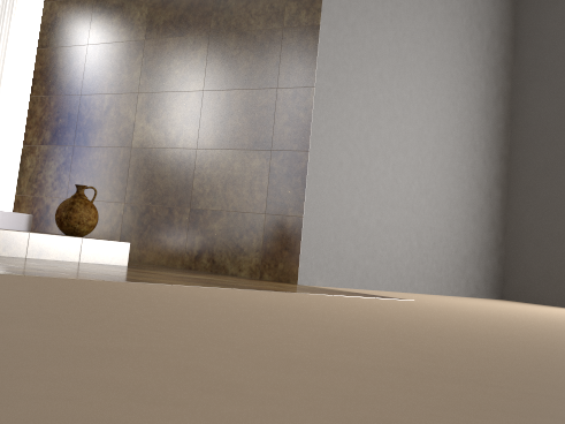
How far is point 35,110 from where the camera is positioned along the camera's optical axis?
711 cm

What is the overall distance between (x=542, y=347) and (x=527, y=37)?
16.6 ft

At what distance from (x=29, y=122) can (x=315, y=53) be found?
8.51 feet

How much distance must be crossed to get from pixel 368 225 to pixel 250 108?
0.97 meters

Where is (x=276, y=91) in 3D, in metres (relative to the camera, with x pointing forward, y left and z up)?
(5.69, 0.03, 0.69)

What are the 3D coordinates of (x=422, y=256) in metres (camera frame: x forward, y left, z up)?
(6.46, -0.87, -0.26)

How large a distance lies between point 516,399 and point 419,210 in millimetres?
4996

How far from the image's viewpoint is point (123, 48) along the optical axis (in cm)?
656

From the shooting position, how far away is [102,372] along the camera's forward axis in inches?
47.9

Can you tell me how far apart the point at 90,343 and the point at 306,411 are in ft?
1.64

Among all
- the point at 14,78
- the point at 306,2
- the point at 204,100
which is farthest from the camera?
the point at 14,78

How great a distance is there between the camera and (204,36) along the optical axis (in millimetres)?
6100

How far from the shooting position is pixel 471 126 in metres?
6.89

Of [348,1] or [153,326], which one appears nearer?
[153,326]

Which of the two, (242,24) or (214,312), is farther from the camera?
(242,24)

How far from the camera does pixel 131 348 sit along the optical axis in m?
1.51

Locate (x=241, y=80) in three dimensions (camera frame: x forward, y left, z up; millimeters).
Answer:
(5870, 244, 778)

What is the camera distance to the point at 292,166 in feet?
18.3

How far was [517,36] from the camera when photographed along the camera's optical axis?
7.34 meters

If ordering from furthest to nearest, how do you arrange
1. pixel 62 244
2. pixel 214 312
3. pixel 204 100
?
pixel 204 100, pixel 62 244, pixel 214 312

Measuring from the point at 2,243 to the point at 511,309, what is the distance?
103 inches

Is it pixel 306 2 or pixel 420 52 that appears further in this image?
pixel 420 52

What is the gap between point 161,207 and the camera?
6185 mm
